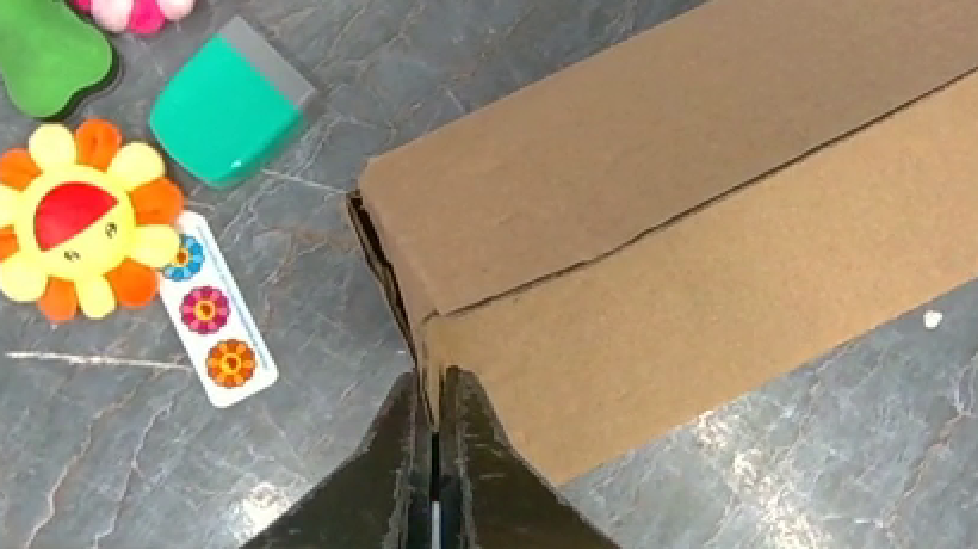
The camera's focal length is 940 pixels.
Prompt: If a cursor that belongs on the teal block located at column 227, row 106 sat on the green bone instead, which way would it be off, right or left?
Response: left

Prompt: From the camera's spot, on which side of the green bone should I tell someone to look for the teal block located at column 227, row 106, right or left?
Response: right

Prompt: If y coordinates were measured upward from the bottom edge of the photo, which of the green bone or the teal block located at column 227, row 106 would have the larger y?
Response: the green bone

Prompt: If rows were numbered upward starting from the bottom edge, which of the green bone or the teal block located at column 227, row 106 would be in a higher-numbered row?
Response: the green bone

